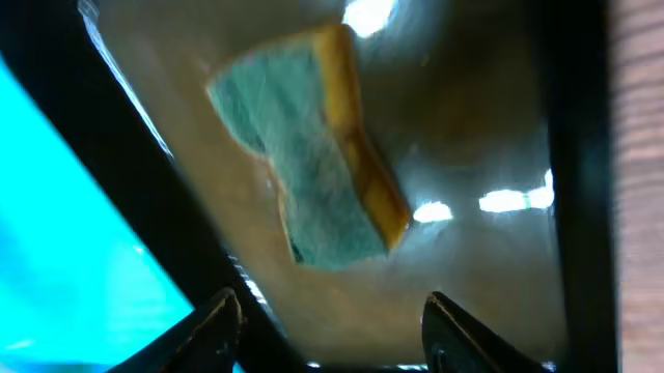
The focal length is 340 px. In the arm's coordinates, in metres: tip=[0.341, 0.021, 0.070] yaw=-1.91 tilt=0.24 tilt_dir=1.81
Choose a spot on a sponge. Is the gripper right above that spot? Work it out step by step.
Sponge: pixel (311, 155)
Going straight down, the gripper lands at: (353, 210)
Offset right in the picture: about -0.017 m
Offset up in the picture: about 0.023 m
Picture right, in the arm's axes = (cos(yaw), sin(yaw)) = (cos(-1.91), sin(-1.91)) = (-0.333, -0.943)
Picture up, in the arm's axes = (-sin(yaw), cos(yaw)) = (0.943, -0.333)
Move = offset right * picture right + offset up * picture up = -0.017 * (-0.333, -0.943) + 0.023 * (0.943, -0.333) = (0.027, 0.008) m
New position = tip + move = (0.341, 0.021) + (0.027, 0.008) = (0.368, 0.029) m
Distance to move = sqrt(0.027^2 + 0.008^2) = 0.028 m
Lined up (within 0.02 m)? 0.028 >= 0.02, so no
